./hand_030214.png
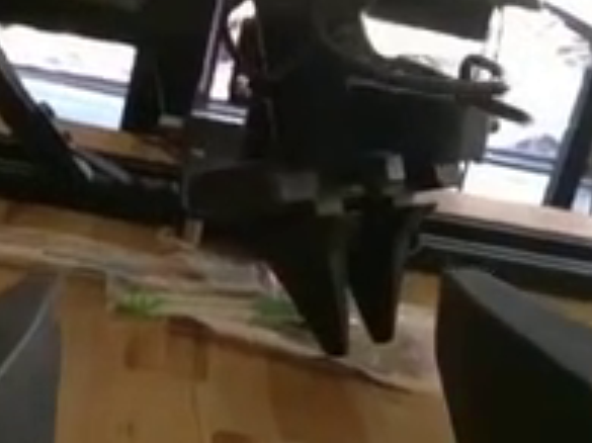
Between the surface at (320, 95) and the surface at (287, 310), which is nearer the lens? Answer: the surface at (320, 95)
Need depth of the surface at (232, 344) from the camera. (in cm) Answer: 53.3 centimeters
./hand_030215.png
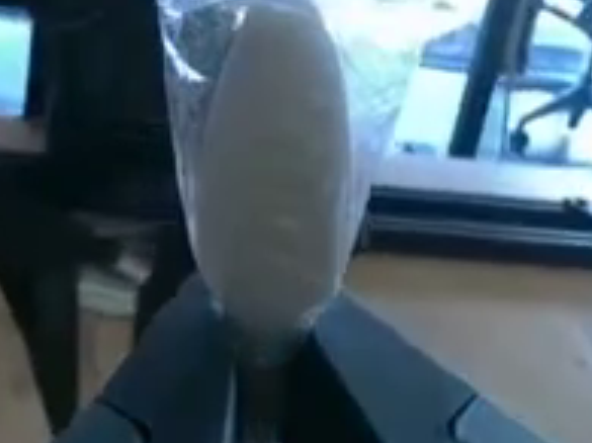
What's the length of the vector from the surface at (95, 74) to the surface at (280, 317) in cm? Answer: 26.6 centimeters
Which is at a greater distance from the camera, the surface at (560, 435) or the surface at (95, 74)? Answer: the surface at (560, 435)
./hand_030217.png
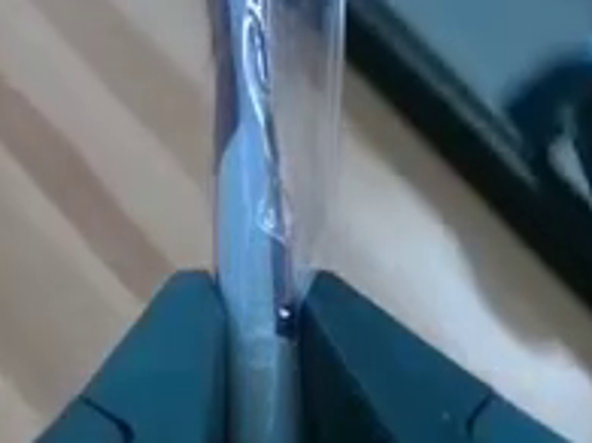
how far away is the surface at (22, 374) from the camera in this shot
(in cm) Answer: 23.1 centimeters
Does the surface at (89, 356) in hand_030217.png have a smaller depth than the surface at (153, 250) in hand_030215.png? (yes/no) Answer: yes
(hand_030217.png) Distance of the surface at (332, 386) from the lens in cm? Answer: 8.3 centimeters
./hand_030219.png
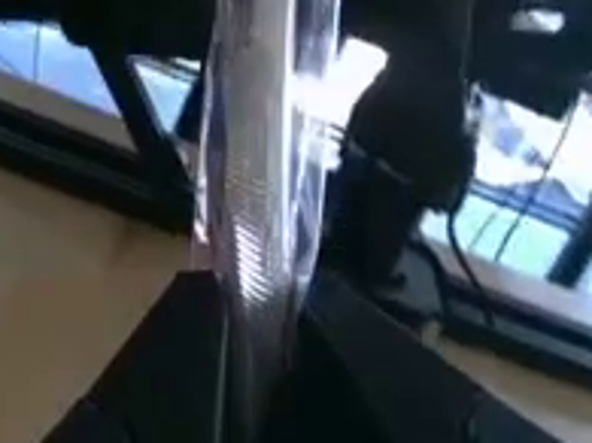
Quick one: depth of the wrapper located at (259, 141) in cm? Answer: 10.1 centimeters
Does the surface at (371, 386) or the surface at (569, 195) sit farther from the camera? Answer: the surface at (569, 195)
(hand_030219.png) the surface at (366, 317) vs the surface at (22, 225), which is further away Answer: the surface at (22, 225)
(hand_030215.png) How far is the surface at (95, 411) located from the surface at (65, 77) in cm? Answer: 28.6 centimeters
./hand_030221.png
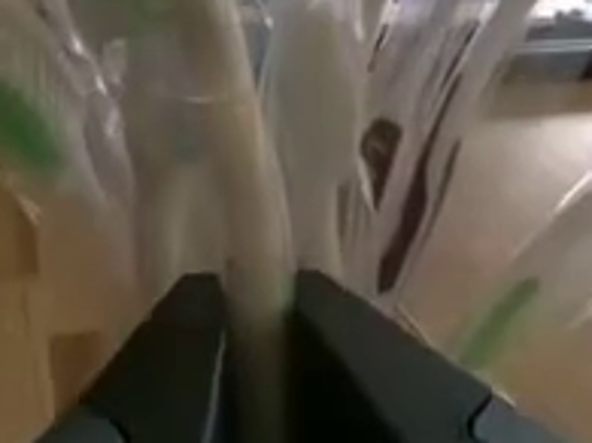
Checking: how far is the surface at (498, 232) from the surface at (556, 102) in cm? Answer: 17.7 centimeters
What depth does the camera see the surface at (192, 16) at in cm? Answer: 9.9 centimeters
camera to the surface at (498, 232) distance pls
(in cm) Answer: 44.0 centimeters
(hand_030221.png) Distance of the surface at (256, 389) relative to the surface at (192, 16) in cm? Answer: 3.8 centimeters
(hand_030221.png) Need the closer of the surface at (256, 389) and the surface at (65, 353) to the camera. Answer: the surface at (256, 389)
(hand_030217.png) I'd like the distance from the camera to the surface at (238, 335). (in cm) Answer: 9.3 centimeters
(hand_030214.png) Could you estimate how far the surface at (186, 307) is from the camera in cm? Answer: 55.1 centimeters
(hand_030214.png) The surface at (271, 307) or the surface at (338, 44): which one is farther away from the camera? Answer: the surface at (271, 307)
